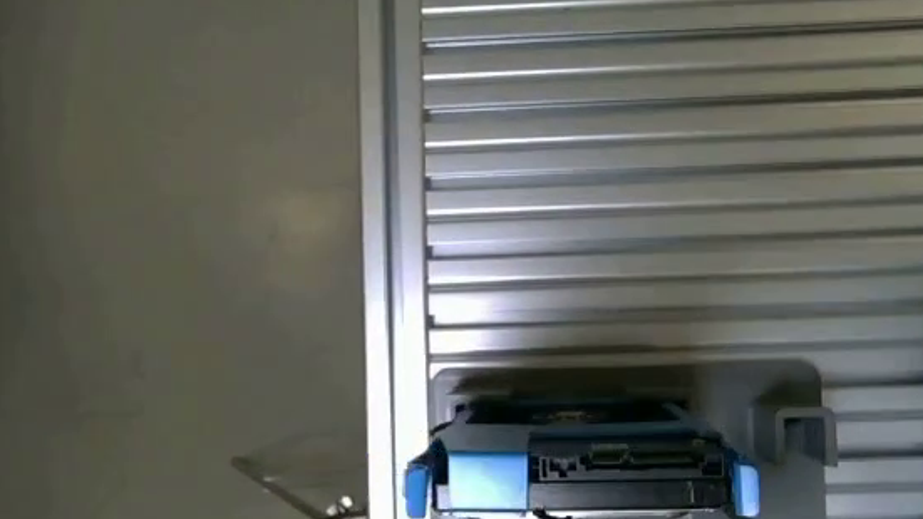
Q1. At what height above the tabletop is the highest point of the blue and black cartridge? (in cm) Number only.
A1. 16.5

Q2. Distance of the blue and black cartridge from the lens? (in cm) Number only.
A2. 21.4

